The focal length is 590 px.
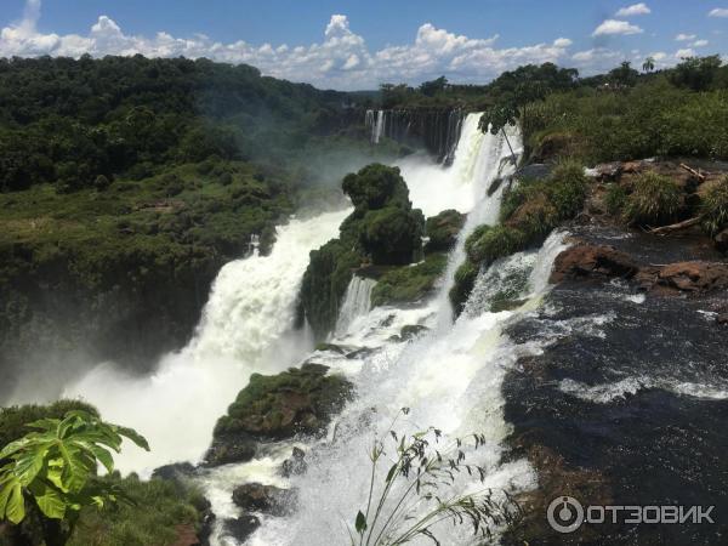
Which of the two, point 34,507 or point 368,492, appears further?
point 368,492

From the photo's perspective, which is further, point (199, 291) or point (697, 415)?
point (199, 291)

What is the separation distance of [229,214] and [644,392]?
111 ft

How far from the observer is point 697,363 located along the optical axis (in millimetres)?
10398

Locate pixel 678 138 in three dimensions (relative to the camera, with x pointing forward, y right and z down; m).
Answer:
(20.61, 11.01, -4.69)

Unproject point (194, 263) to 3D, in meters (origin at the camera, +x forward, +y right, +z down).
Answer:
(33.22, -9.54, -0.51)

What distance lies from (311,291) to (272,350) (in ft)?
11.4

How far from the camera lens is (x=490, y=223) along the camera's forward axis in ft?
68.7

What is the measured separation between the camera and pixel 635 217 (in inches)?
655

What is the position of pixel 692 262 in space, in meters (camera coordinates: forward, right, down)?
(13.56, 7.55, -0.24)

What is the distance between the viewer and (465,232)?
22.9 meters

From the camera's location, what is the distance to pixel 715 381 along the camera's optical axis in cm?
983

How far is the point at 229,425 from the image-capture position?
1480cm

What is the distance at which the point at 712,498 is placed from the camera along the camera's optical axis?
7379mm

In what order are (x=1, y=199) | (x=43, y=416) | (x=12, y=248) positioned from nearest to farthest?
(x=43, y=416)
(x=12, y=248)
(x=1, y=199)

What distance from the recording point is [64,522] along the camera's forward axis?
25.8ft

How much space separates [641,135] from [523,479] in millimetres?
17146

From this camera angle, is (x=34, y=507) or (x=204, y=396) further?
(x=204, y=396)

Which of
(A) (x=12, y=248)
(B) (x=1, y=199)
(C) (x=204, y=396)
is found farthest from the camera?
(B) (x=1, y=199)

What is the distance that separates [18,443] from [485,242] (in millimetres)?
14884

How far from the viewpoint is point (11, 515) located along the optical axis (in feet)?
12.4

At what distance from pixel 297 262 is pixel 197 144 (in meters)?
30.3

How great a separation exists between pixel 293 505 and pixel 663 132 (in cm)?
1826
